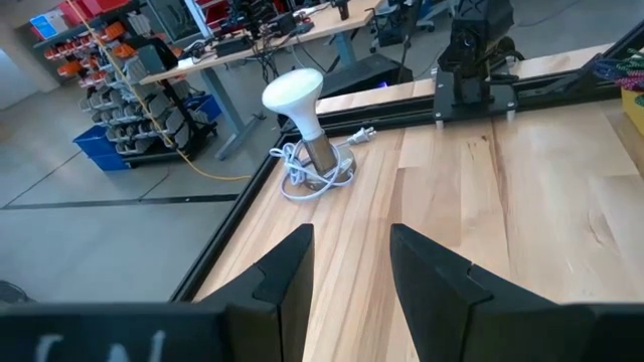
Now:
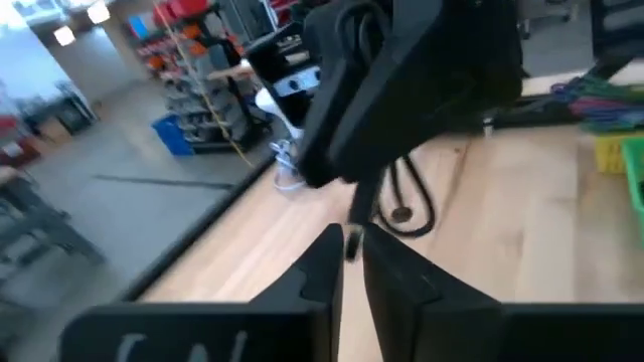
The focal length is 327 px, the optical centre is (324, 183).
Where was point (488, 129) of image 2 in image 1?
[511, 113]
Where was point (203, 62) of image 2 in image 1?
[134, 66]
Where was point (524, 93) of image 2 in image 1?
[523, 75]
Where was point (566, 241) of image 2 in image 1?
out of view
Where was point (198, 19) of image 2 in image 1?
[120, 18]
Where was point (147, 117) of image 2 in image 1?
[64, 132]
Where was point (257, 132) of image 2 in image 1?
[200, 137]
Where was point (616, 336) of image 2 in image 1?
on the gripper
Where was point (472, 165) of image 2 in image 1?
[509, 150]
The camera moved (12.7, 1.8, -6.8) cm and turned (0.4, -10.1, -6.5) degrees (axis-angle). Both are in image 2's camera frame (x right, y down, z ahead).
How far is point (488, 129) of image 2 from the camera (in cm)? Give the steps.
In image 1: (511, 113)
Lens distortion: small
Corrected for the turn = (511, 113) rotated by (-0.4, 10.1, 6.5) degrees = (605, 134)
Shift in x = 605 − 488 = 117 px
Pixels from centre = 605 − 324 = 281 px
Depth = (focal length × move right − pixels from centre × move ahead) ÷ shift = (327 × 12.7 − 281 × (-6.8)) ÷ 117 = (4152.9 − (-1910.8)) ÷ 117 = 6063.7 ÷ 117 = 51.8 cm
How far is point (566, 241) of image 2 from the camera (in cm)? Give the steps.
In image 1: out of view, so can't triangulate
Depth ≈ 32.7 cm
